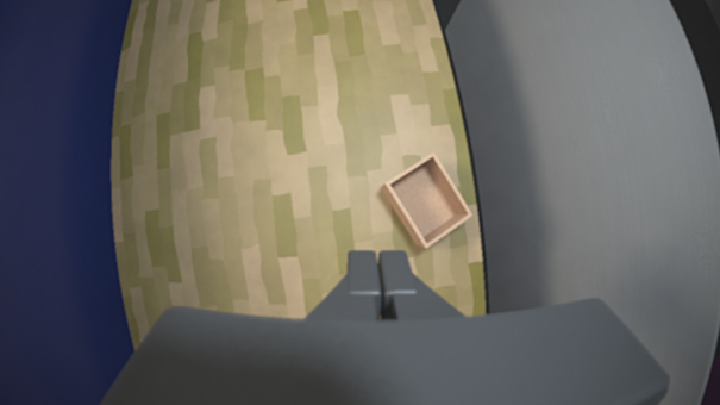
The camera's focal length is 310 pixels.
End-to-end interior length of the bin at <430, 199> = 9.0 cm
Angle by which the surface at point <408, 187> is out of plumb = 90°
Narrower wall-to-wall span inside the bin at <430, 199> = 6.9 cm
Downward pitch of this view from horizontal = 86°
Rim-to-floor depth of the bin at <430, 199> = 5.0 cm
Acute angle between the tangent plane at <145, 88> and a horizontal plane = 0°
